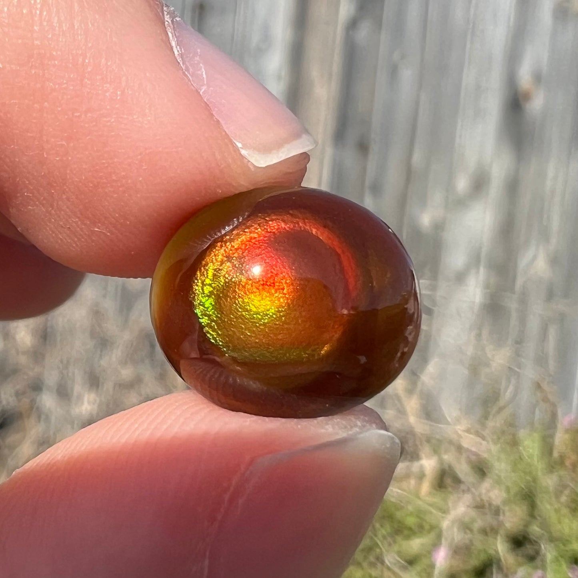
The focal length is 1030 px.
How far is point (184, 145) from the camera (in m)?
0.080
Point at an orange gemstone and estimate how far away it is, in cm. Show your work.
Pixel: (285, 303)
Opposite edges: (151, 293), (419, 312)
Span in pixels = sqrt((419 - 151)^2 + (312 - 293)^2) = 269 px
Real span: about 1.7 cm
Distance = focal length * real span / span in pixels = 1030 * 1.7 / 269 = 6.5 cm
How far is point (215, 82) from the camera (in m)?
0.080
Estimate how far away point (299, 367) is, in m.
0.064
